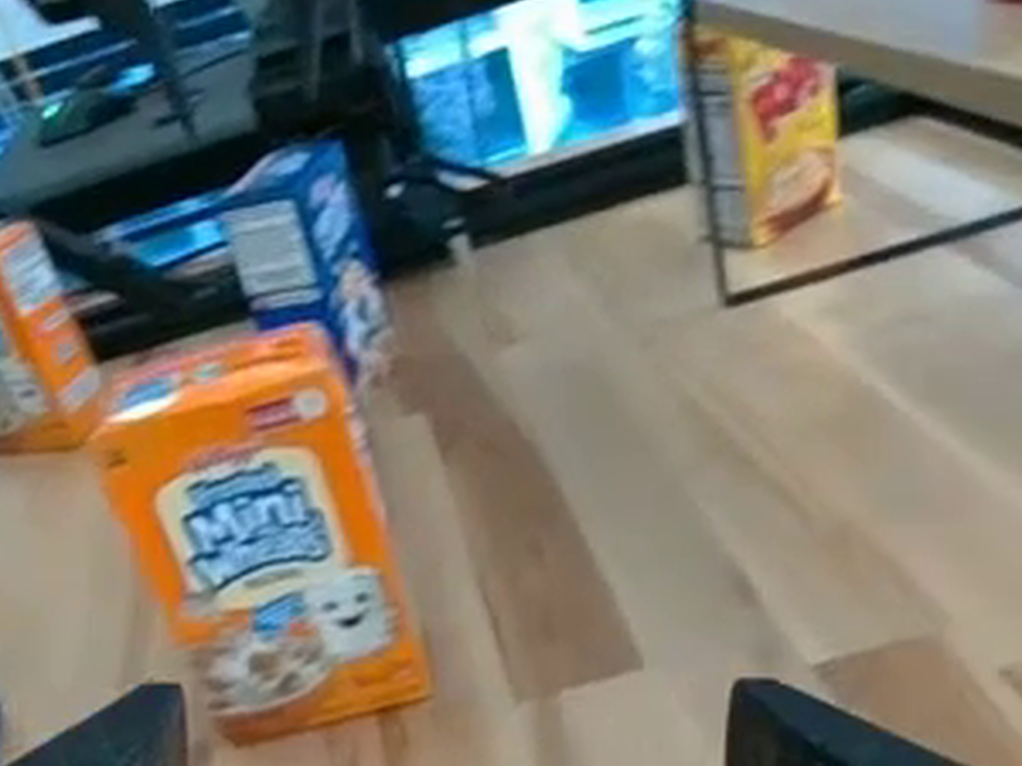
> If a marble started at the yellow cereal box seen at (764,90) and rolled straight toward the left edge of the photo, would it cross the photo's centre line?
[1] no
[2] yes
2
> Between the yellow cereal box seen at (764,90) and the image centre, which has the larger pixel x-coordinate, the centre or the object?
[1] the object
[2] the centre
1
